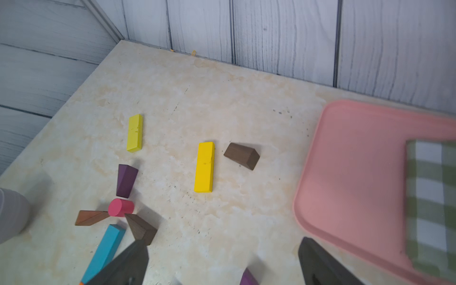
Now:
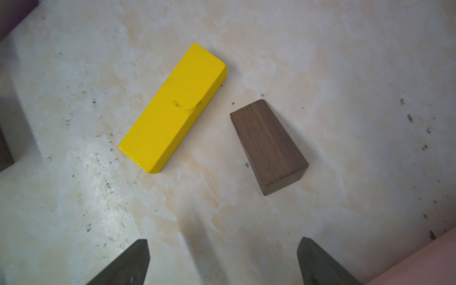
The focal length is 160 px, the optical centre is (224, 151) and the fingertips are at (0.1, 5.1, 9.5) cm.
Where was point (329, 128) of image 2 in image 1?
[258, 134]
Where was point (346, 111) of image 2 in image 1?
[259, 125]
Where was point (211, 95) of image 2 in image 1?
[213, 153]
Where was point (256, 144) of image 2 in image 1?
[237, 155]
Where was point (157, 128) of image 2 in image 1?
[203, 174]
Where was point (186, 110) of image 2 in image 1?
[208, 163]
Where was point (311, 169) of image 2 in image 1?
[261, 151]
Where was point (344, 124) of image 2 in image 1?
[261, 129]
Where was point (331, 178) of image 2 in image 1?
[269, 148]
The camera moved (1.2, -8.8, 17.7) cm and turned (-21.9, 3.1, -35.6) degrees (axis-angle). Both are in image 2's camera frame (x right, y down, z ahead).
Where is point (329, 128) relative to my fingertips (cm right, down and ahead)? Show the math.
Match in image 1: (258, 134)
Lens distortion: small
With the camera's turn undone = (258, 134) rotated by (21.9, -3.1, 35.6) degrees = (275, 95)
Shift in x = 275 - 329 = -54 px
Pixels from centre = 275 - 224 = 51 px
Depth = (focal length * move right - pixels from centre * move ahead) / shift = (160 * 1.2 - 51 * 17.7) / (-54) = (192 - 902.7) / (-54) = -710.7 / (-54) = 13.2 cm
Right of the camera: about 8.7 cm
Down from the camera: about -1.7 cm
Offset = (right, down, depth) - fingertips = (8.7, -1.7, 13.2) - (0.1, 5.1, 9.5) = (8.6, -6.8, 3.7) cm
Would the fingertips close on that exact spot? no
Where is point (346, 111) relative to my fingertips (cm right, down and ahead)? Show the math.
Match in image 1: (259, 125)
Lens distortion: small, but non-square pixels can throw off triangulation
Estimated depth: about 13.0 cm
Right of the camera: about 9.9 cm
Down from the camera: about -3.0 cm
Offset = (right, down, depth) - fingertips = (9.9, -3.0, 13.0) - (0.1, 5.1, 9.5) = (9.8, -8.1, 3.5) cm
Would the fingertips close on that exact spot? no
